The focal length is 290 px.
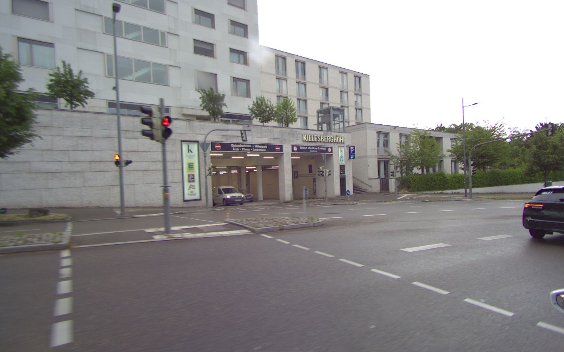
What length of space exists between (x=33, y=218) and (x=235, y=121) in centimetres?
2088

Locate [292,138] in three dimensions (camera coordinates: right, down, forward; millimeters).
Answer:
(861, -3887, 29232)

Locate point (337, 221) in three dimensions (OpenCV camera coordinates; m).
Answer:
(1.93, 1.51, 10.58)

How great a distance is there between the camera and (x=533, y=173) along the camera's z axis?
42597mm

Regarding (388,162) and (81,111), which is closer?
(81,111)

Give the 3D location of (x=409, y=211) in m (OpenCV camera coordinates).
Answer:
(6.51, 1.67, 15.03)

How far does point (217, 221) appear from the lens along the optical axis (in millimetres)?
10362

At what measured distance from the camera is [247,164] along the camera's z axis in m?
33.8

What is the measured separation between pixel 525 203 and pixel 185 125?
21431 millimetres

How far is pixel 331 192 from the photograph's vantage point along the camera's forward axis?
32818mm

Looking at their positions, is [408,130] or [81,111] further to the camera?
[408,130]

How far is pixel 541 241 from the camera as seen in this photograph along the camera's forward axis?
6432mm

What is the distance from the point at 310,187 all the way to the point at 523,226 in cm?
3177

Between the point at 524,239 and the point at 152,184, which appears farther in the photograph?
the point at 152,184

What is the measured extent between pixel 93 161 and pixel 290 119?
24.4 m

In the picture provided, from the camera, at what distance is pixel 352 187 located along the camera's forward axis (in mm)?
36757

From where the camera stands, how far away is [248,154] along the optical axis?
29.3 meters

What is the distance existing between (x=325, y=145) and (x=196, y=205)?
15.5 meters

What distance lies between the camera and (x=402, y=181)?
110 ft

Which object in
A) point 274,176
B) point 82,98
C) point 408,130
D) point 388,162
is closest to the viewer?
point 82,98

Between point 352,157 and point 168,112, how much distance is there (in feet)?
65.8

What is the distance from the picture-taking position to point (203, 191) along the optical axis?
23.6 meters

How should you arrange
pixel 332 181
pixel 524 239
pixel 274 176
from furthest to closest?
pixel 274 176 → pixel 332 181 → pixel 524 239
